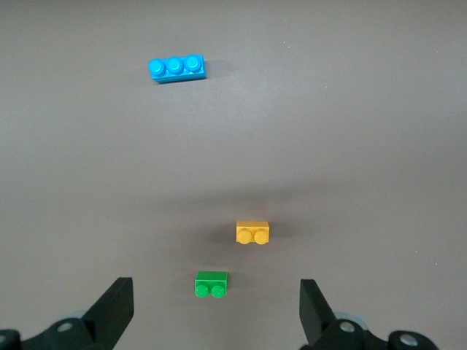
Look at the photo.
What is the current distance between the fingertips and the green brick?
Answer:
42.9 centimetres
